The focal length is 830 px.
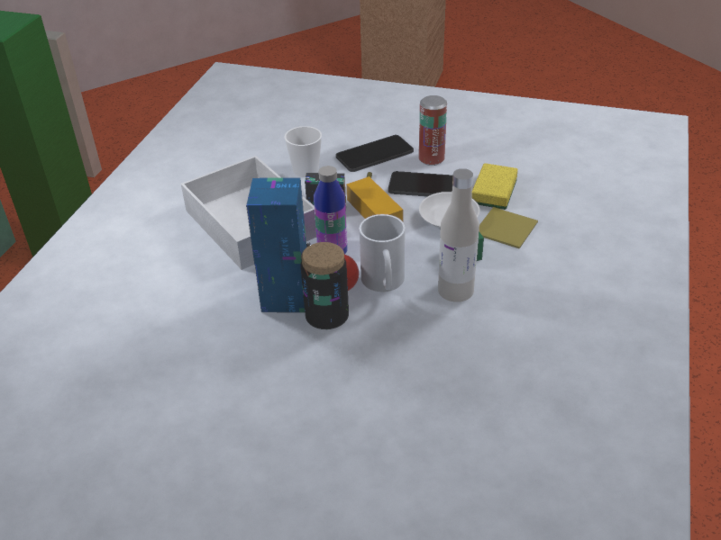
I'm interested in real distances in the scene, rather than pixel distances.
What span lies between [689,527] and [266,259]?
2.282ft

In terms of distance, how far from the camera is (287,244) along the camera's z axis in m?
1.264

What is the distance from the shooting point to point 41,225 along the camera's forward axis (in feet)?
9.110

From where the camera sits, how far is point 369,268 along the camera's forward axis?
1.366m

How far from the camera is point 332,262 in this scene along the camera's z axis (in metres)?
1.247

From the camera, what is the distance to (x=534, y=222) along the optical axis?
1.516 metres

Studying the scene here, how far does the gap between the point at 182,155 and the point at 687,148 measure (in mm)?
1041

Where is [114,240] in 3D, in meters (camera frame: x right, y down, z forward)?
(-0.448, -0.053, 1.516)

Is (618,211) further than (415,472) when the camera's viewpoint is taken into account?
Yes

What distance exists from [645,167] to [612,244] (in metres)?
0.270

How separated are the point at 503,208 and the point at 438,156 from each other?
0.191 metres

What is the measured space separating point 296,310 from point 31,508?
0.488 m

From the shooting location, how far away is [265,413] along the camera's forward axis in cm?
119.5

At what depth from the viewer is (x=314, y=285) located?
1.259m

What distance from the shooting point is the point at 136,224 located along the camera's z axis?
61.12 inches

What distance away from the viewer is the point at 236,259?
144.2 cm

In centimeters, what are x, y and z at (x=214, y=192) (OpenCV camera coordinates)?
(-28.0, -14.9, 159.1)

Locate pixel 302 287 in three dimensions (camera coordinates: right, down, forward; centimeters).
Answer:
(-9.2, 2.8, 131.9)

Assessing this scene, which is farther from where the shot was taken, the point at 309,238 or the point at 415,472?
the point at 309,238

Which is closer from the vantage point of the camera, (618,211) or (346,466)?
(346,466)

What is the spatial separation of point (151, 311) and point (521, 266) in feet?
2.058

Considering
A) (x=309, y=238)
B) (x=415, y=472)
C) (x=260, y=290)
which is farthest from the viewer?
(x=309, y=238)

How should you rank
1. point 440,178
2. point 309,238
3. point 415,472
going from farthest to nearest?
point 440,178 > point 309,238 > point 415,472
